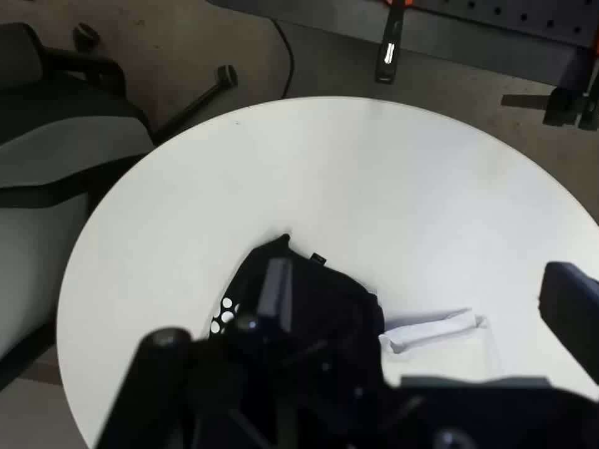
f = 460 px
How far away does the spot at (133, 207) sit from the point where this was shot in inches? The depth is 27.5 in.
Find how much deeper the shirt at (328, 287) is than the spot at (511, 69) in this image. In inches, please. The shirt at (328, 287) sits 8.5 in further back.
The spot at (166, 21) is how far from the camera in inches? The camera is 51.5 in from the spot at (166, 21).
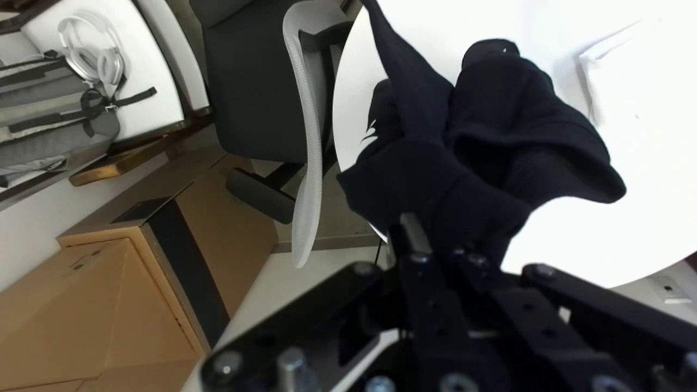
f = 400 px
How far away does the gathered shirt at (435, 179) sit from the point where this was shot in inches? The depth is 6.8 in.
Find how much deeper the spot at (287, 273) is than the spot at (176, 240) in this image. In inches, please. The spot at (287, 273) sits 20.8 in further back.
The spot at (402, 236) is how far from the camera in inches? The camera is 6.2 in from the spot at (402, 236).
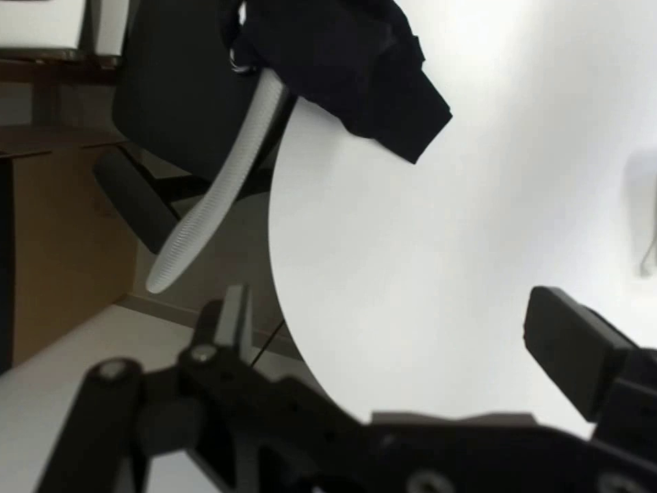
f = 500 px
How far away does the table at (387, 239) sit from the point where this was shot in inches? The depth is 31.7 in.
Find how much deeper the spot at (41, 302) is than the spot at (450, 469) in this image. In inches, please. The spot at (41, 302) sits 47.4 in further back.
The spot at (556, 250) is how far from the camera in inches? The camera is 29.9 in from the spot at (556, 250).
